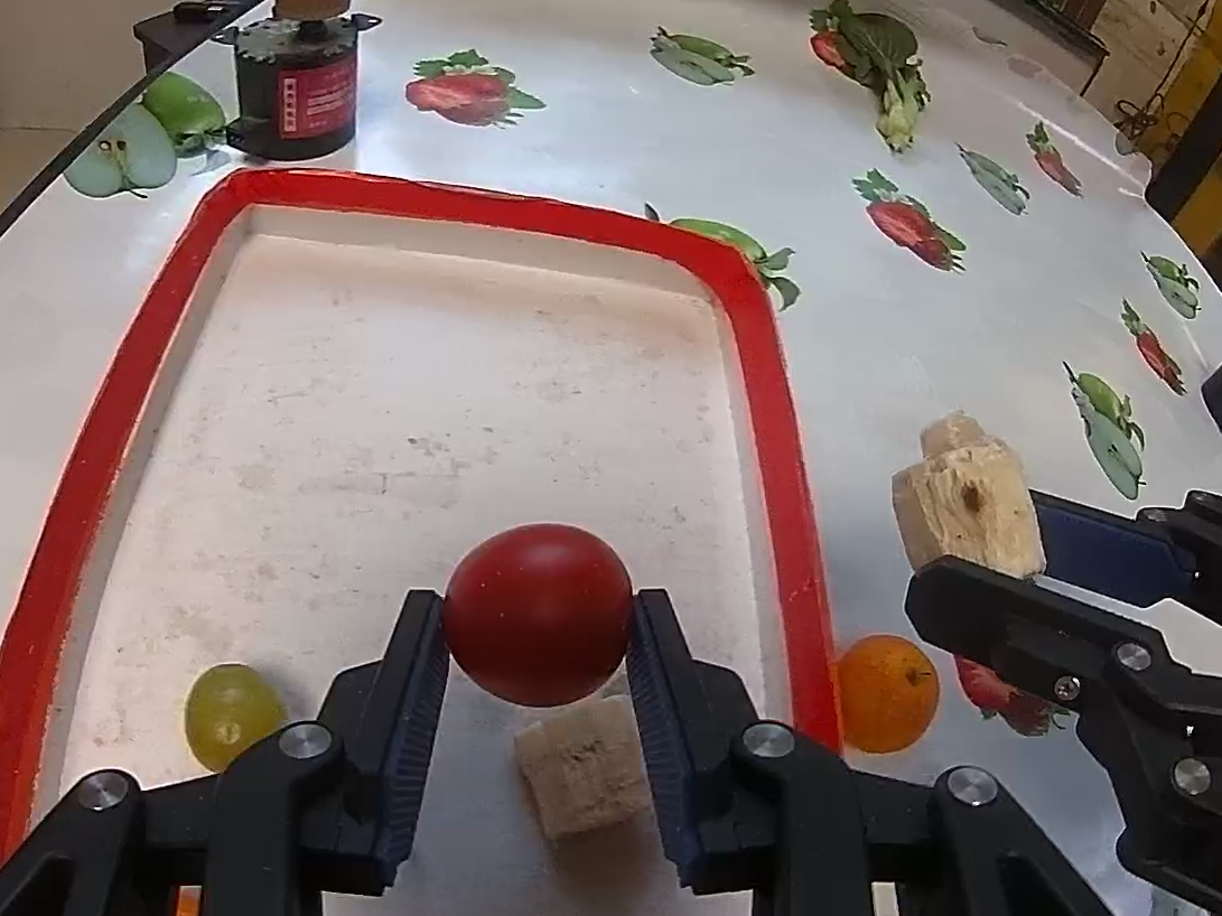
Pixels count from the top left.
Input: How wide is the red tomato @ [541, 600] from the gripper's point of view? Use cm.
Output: 3.2 cm
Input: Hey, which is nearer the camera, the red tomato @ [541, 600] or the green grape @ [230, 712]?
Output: the red tomato
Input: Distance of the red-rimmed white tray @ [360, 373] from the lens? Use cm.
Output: 22.3 cm
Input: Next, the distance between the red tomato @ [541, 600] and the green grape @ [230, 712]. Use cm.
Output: 8.3 cm
